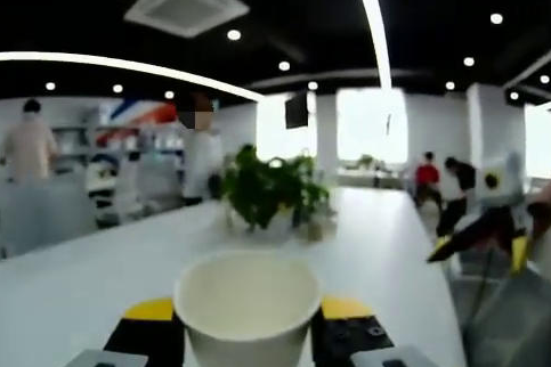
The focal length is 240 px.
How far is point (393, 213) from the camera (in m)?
1.065
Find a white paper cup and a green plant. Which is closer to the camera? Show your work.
White paper cup: pixel (245, 304), depth ≈ 12.0 cm
Green plant: pixel (260, 188), depth ≈ 73.8 cm
Compare the depths: 12.0 < 73.8
Answer: white paper cup
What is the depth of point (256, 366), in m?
0.080
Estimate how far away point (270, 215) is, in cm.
78.5
